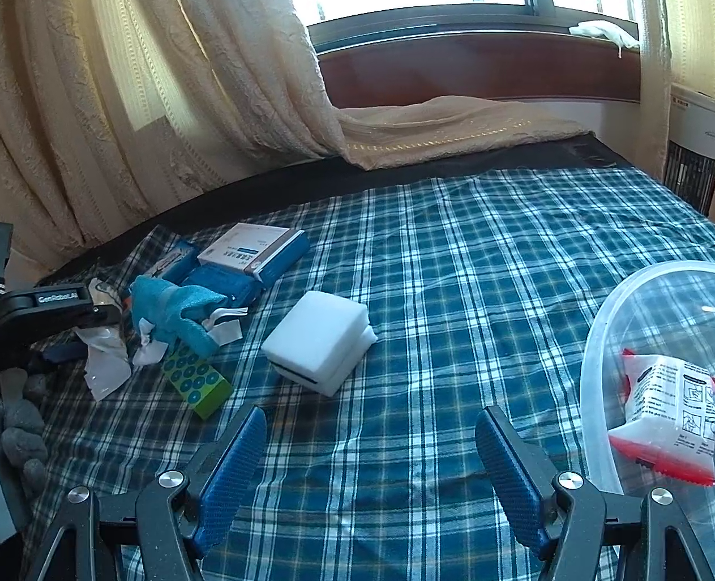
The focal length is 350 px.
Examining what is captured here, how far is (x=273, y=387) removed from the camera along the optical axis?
0.205 m

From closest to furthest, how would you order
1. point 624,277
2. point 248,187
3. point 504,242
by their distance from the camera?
point 624,277 → point 504,242 → point 248,187

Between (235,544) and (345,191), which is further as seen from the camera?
(345,191)

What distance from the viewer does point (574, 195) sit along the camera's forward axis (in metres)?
0.293

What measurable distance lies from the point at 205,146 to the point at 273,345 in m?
0.379

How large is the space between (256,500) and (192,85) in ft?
1.433

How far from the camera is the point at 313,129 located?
1.296ft

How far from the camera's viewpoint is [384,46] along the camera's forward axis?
394mm

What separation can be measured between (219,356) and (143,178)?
0.431 meters

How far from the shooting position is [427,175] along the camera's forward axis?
1.271 feet

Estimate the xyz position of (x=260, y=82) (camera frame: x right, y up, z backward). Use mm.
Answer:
(-111, 237, -334)

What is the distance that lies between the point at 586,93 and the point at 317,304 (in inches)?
22.44

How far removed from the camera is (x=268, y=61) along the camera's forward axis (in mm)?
323

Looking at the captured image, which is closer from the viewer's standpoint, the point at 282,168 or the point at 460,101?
the point at 460,101

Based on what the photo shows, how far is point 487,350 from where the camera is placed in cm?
18.7

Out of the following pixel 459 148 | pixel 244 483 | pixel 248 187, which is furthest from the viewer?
pixel 248 187

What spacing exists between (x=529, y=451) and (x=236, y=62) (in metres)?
0.419

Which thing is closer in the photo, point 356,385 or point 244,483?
point 244,483

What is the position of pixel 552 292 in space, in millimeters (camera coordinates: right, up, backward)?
(129, 0, -205)

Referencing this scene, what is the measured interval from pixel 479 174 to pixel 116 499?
40.5cm

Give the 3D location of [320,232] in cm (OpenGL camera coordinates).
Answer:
(-3.7, 5.7, -33.9)

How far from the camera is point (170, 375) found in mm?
215

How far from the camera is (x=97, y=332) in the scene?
0.761ft
